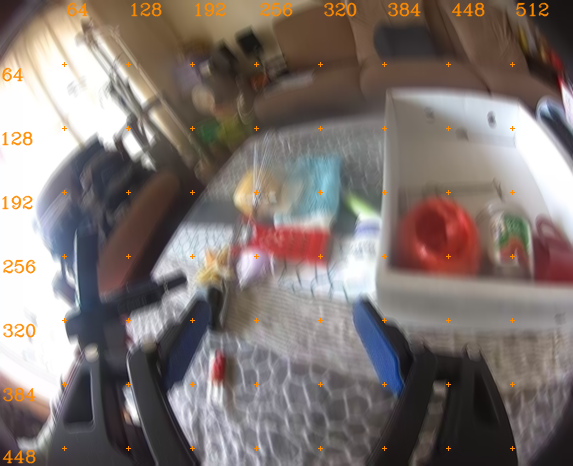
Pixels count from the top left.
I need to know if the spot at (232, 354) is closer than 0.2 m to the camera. No.
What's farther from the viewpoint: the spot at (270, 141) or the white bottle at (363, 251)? The spot at (270, 141).
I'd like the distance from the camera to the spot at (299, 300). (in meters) About 0.284 m.
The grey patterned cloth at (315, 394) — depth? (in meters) About 0.201 m.
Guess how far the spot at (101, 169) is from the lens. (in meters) About 0.803 m.
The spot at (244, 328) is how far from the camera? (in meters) About 0.293 m.
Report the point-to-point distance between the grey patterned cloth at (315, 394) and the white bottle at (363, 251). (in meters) About 0.173 m.
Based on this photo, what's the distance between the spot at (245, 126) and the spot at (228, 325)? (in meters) About 1.333 m.
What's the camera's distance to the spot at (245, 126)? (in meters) About 1.304 m.
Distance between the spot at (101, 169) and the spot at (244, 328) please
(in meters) About 1.111 m.
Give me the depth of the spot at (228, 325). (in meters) About 0.306 m.
